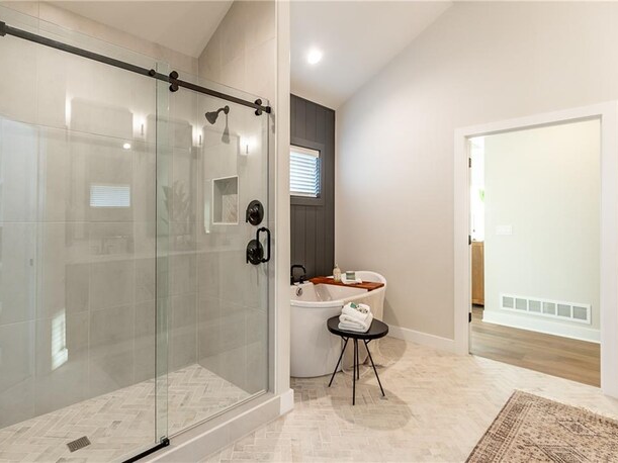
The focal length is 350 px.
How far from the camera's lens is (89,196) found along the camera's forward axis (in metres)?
2.19

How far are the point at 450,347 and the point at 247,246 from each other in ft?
7.40

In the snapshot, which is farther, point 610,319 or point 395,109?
point 395,109

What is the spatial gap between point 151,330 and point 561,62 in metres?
3.58

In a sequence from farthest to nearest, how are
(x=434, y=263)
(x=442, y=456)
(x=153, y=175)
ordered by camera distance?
(x=434, y=263), (x=153, y=175), (x=442, y=456)

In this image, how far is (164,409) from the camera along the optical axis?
1872 millimetres

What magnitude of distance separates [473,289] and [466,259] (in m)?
2.29

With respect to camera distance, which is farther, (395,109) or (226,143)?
(395,109)

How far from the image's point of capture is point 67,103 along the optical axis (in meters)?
2.09

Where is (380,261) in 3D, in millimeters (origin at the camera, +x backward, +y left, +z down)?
(-3859, -795, 331)

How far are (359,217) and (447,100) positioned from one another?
149 centimetres

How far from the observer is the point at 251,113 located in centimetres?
226

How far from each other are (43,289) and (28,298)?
87 millimetres

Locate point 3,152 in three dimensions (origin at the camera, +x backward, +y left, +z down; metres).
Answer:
(-1.79, 1.58, -0.41)

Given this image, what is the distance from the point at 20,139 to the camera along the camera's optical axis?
192 cm

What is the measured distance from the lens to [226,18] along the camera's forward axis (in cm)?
268

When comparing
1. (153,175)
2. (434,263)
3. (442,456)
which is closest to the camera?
(442,456)

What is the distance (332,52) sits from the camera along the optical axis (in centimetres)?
338

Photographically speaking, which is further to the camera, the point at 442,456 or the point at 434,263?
the point at 434,263

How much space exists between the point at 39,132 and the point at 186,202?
89 centimetres

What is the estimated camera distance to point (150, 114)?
84.0 inches

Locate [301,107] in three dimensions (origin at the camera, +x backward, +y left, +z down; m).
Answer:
(-3.78, 0.08, -1.35)

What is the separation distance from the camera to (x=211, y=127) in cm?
228
